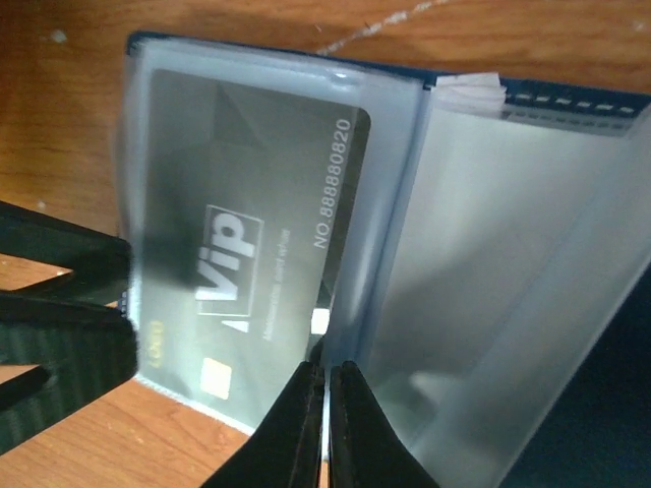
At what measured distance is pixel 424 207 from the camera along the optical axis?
0.081 meters

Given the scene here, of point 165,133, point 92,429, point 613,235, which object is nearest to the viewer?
point 613,235

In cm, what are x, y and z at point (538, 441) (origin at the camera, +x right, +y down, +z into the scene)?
(4.6, 4.3, 8.5)

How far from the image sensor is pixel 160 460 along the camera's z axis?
0.149 meters

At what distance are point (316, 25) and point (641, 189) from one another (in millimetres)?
72

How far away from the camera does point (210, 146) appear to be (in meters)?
0.090

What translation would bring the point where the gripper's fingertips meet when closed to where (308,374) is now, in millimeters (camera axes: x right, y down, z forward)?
(-5, -6, -15)

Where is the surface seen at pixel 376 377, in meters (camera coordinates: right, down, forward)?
(0.012, 0.033, 0.096)

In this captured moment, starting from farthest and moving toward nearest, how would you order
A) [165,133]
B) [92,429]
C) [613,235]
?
[92,429] > [165,133] > [613,235]

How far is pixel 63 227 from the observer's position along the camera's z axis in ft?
0.331

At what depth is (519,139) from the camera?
7.2cm

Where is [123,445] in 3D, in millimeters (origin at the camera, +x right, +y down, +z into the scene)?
(-81, 82, 158)

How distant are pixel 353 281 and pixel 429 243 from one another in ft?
0.060

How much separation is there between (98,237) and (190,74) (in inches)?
1.97

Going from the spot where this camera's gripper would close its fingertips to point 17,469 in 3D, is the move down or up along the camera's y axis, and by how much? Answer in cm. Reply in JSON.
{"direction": "down", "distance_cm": 8.3}

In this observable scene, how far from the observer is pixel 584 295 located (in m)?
0.074

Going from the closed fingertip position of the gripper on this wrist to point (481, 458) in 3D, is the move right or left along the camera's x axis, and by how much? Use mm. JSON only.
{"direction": "right", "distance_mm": 34}

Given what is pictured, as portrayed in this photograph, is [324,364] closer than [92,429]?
Yes

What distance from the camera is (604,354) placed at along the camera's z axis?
7.6 cm

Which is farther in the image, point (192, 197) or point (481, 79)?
point (192, 197)

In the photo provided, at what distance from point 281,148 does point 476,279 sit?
0.159ft

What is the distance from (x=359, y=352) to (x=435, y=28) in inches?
2.86

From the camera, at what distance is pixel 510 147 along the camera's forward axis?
0.239ft

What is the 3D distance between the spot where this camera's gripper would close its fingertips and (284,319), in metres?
0.018

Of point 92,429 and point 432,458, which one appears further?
point 92,429

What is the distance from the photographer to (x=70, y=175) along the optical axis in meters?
0.137

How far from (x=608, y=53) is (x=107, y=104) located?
5.08 inches
